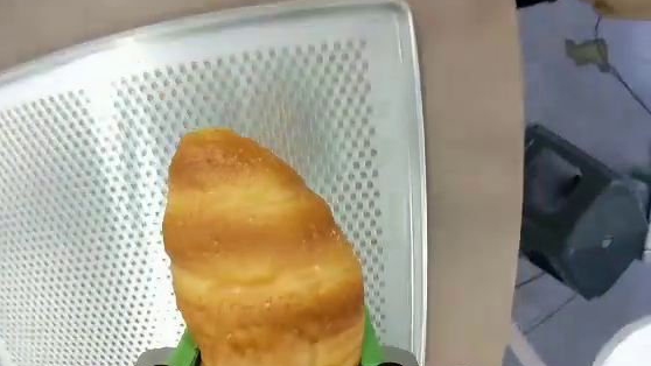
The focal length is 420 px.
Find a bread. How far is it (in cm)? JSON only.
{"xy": [268, 281], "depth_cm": 10.0}
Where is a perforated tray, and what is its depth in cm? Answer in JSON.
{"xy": [40, 163], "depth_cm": 27.4}
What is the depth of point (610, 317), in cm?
135.9
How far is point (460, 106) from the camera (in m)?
0.261
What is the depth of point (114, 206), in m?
0.284
